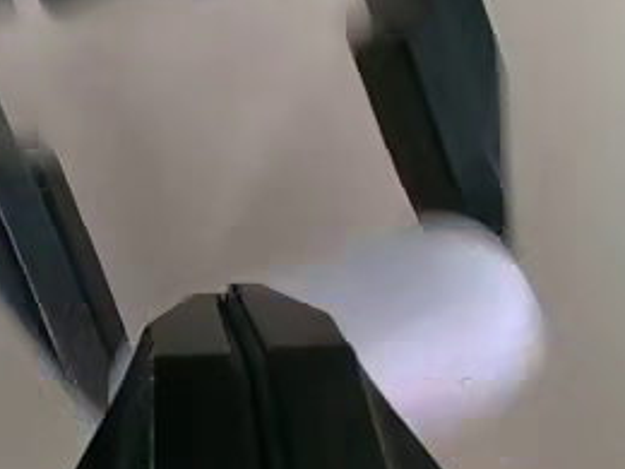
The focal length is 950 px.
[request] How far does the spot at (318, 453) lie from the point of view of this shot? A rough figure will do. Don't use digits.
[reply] Sixty-six millimetres.
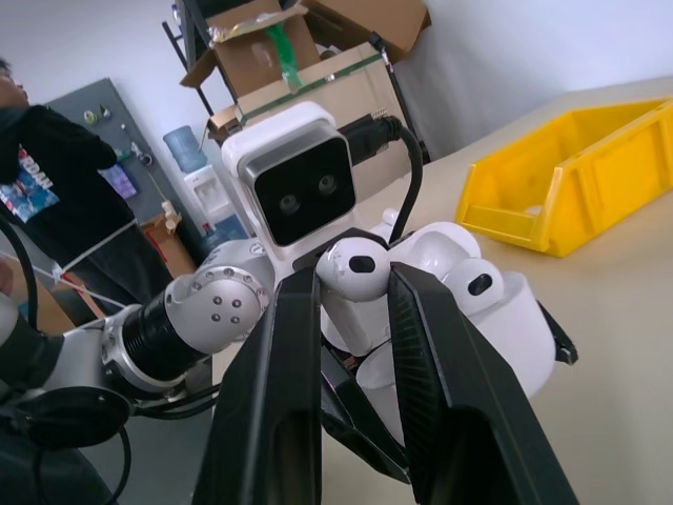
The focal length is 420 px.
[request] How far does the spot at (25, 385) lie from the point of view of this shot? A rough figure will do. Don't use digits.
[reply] Two hundred forty-six millimetres.
